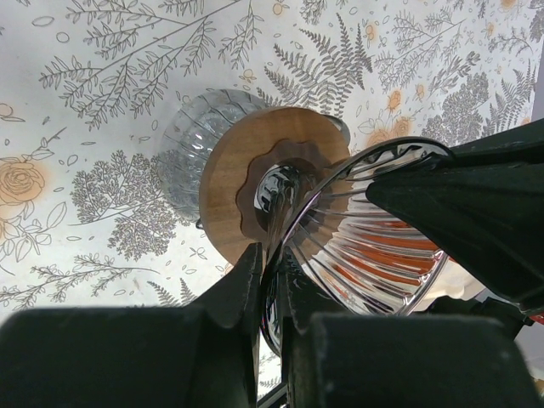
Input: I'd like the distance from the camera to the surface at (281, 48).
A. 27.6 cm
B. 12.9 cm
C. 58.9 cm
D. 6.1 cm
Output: A
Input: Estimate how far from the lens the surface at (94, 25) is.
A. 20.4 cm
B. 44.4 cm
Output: A
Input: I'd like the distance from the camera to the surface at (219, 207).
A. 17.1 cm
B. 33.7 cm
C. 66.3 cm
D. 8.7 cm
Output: A
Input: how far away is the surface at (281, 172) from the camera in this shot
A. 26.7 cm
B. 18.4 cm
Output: B
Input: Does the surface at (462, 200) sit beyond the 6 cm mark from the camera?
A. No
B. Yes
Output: B
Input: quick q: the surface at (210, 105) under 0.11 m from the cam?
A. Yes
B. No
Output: B
